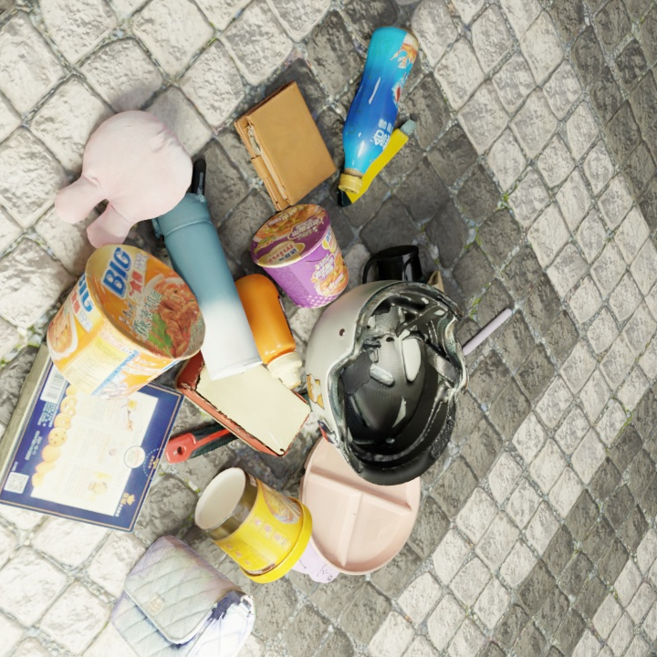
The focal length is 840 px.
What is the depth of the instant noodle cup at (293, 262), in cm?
107.0
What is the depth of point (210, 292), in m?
0.938
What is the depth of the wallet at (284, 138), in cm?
106.6
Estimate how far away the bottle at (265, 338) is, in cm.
103.7
